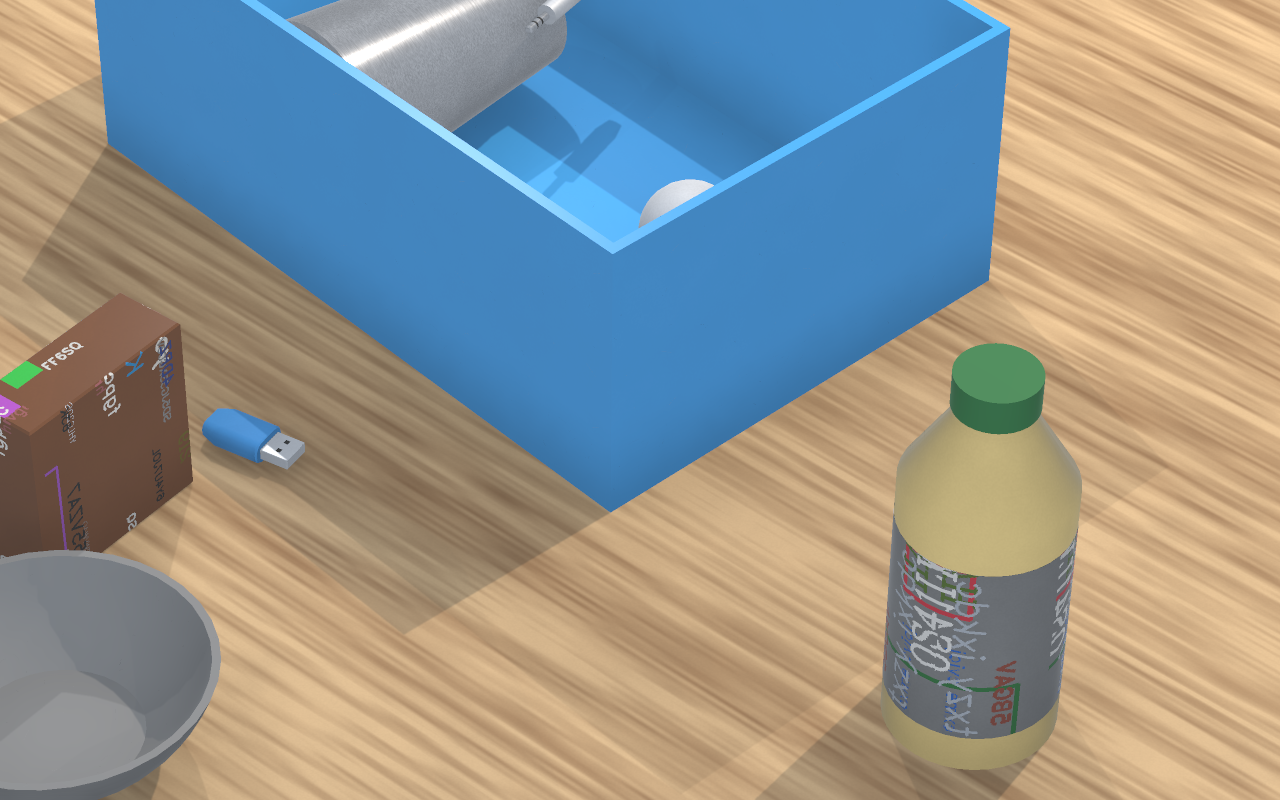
Give the 3D distance separating the box located at x=93, y=432 and the bottle located at x=981, y=570.
0.32 m.

Give the 3D distance separating the plug located at x=251, y=438 and the point at x=303, y=333.
0.07 m.

Give the 3D distance separating the point at x=989, y=165 and the point at x=1160, y=594.
0.19 m.

Give the 3D distance separating the point at x=968, y=178 and the point at x=681, y=382.
0.15 m.

Give the 3D distance separating the point at x=583, y=389 and the point at x=30, y=611.
0.21 m.

From where this photo was taken, how far away is the box located at x=93, y=432?
1.42 m.

